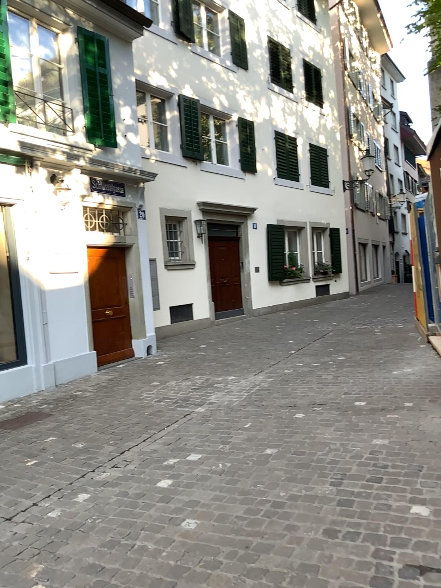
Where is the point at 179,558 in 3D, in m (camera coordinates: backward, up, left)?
(-2.32, -1.28, 0.19)

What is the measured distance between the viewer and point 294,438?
376 cm

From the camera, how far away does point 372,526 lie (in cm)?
242

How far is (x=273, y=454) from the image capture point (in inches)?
137

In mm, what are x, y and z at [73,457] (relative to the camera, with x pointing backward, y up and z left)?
(-3852, -1334, 1149)

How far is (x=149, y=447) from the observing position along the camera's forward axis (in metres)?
3.90

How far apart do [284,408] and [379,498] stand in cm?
188

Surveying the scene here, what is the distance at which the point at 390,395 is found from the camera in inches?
181

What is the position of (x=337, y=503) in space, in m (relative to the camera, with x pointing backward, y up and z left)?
(-2.69, -1.18, -0.65)

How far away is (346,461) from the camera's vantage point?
3221 millimetres

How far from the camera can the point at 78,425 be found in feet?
15.4

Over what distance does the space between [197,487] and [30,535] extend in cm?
99

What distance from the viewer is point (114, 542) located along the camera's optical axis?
8.28 ft

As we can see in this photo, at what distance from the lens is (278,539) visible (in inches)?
94.3
